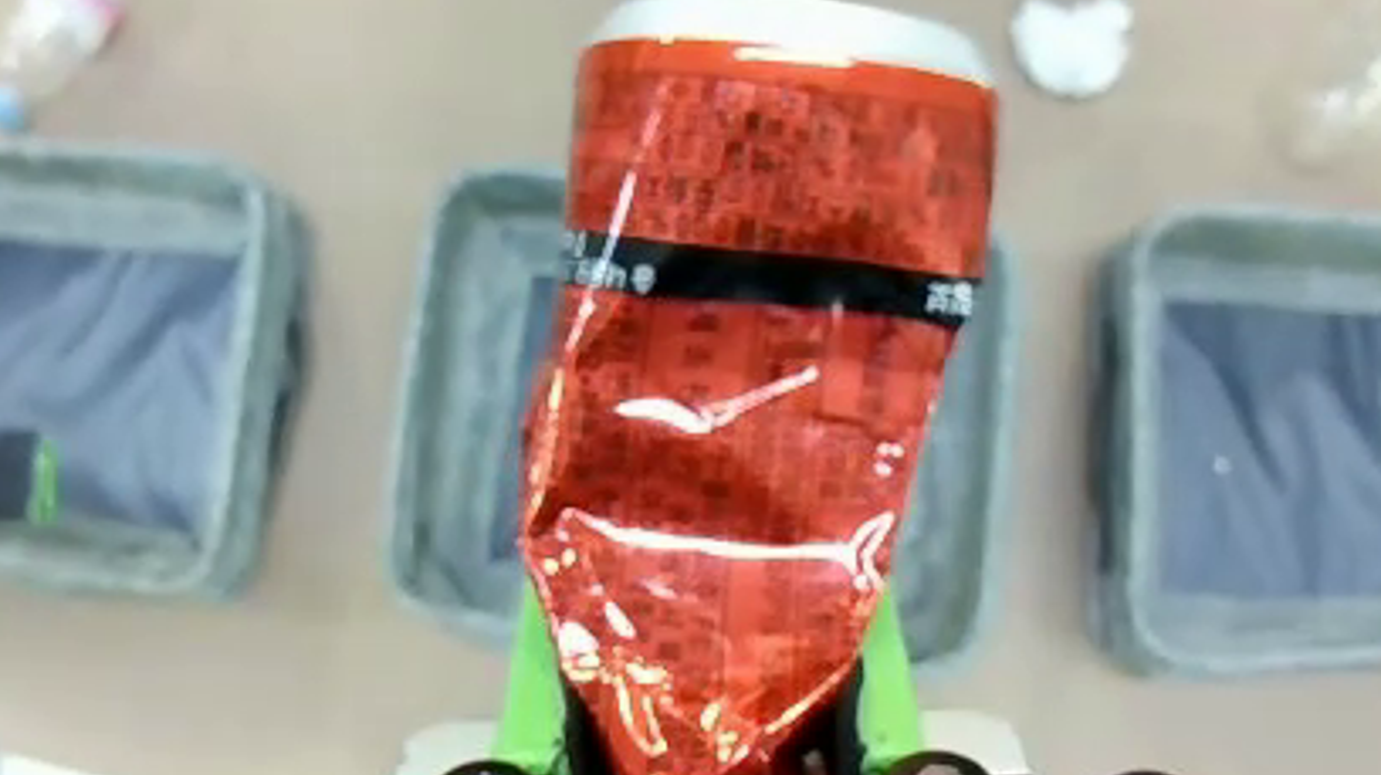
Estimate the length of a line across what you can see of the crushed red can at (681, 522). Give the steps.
Real size: about 4.1 cm
Endpoints: (527, 500), (892, 553)
Size in pixels = sqrt((892 - 527)^2 + (553 - 500)^2) = 369 px
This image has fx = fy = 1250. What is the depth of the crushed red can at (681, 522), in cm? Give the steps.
Distance = focal length * real size / size in pixels = 1250 * 4.1 / 369 = 13.9 cm
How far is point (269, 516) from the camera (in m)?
0.66
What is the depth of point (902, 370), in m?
0.13
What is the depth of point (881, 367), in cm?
13.4
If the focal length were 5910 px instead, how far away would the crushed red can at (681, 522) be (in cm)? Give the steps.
Distance = focal length * real size / size in pixels = 5910 * 4.1 / 369 = 65.7 cm
